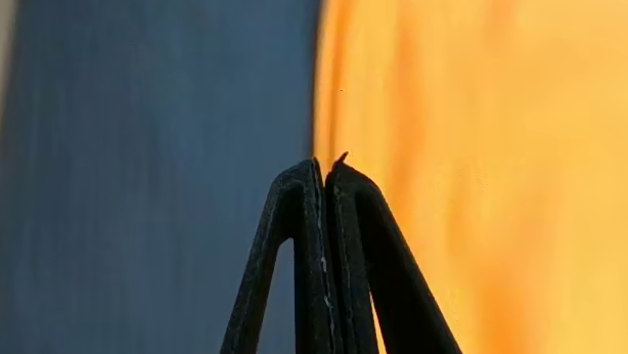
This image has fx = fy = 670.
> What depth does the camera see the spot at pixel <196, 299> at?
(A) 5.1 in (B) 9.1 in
(B)
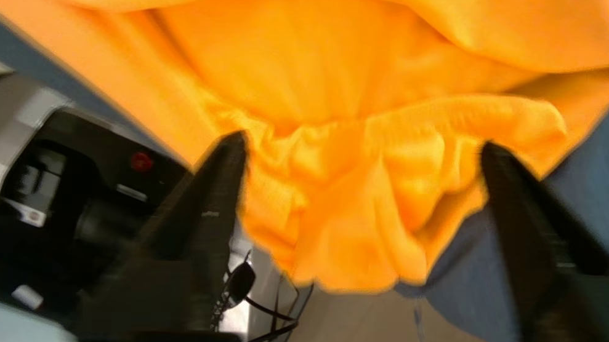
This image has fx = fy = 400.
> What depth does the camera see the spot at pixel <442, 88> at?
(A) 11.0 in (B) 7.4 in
(B)
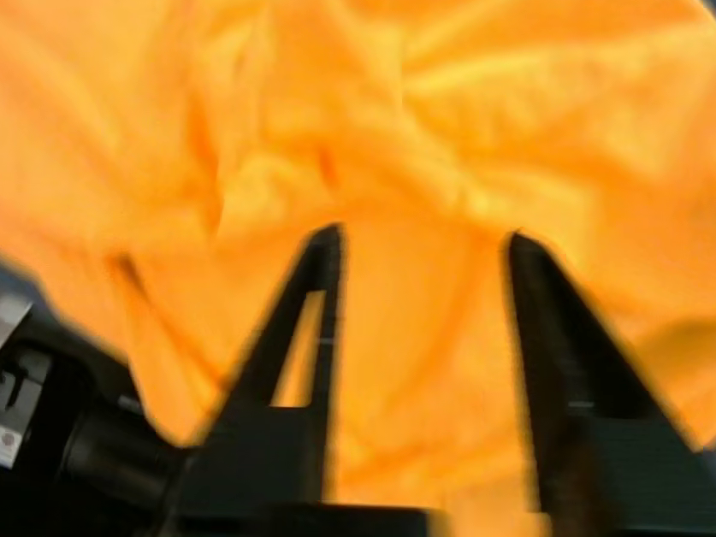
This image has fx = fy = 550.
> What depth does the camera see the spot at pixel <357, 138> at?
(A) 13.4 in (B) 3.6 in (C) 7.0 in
(C)
